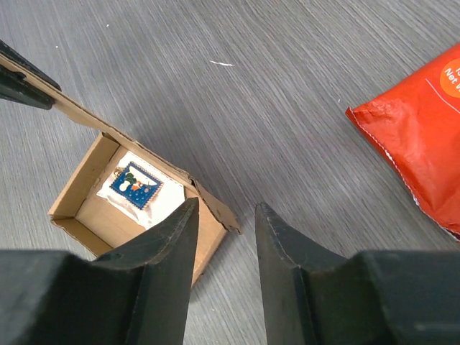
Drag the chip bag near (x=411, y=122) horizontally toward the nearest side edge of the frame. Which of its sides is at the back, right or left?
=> left
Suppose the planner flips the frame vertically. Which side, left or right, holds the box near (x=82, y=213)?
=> left
